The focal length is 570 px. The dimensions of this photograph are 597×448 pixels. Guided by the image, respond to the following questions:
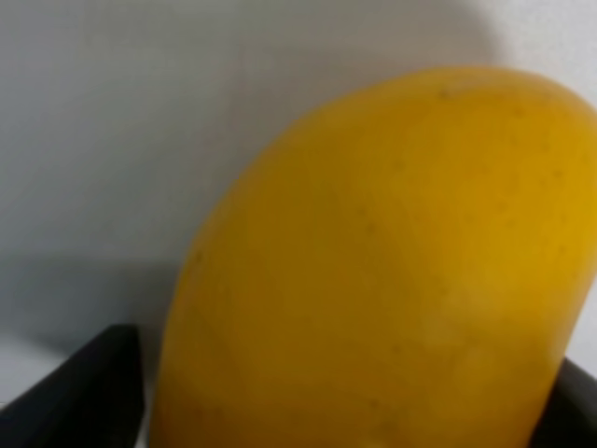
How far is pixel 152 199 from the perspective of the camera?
11.2 centimetres

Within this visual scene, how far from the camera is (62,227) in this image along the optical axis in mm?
116

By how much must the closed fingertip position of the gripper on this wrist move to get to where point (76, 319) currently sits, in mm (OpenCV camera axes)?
(-51, -9, 4)

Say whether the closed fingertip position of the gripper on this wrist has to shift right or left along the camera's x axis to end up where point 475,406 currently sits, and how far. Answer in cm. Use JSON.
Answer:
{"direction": "right", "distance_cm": 1.9}

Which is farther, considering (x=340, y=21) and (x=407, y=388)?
(x=340, y=21)

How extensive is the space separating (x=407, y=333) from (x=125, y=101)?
6.8 centimetres

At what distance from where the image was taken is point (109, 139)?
108mm

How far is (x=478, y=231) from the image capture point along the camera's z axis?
7.0 cm

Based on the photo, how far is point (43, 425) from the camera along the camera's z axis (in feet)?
0.26

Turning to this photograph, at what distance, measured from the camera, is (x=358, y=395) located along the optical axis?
0.07 m

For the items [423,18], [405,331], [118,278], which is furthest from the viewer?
[118,278]

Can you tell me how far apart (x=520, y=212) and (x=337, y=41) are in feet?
0.15

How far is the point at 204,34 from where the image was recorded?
0.10m

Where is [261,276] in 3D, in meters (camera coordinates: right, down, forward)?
(-0.005, 0.007, 0.072)

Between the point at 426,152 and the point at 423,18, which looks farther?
the point at 423,18

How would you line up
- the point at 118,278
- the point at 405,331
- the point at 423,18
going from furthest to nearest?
the point at 118,278, the point at 423,18, the point at 405,331

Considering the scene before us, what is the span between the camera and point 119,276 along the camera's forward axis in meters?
0.12

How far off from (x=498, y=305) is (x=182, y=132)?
0.07m

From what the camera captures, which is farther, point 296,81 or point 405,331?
point 296,81

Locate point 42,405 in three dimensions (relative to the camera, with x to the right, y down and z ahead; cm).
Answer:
(-3.8, 2.7, 8.6)

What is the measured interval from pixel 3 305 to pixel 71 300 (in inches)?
0.59

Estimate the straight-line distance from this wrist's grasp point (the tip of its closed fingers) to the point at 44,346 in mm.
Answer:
60

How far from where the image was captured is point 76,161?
11.0 cm

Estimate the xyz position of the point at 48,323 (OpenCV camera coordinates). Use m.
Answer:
(-0.055, 0.021, 0.125)

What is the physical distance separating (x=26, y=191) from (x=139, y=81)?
3.3 centimetres
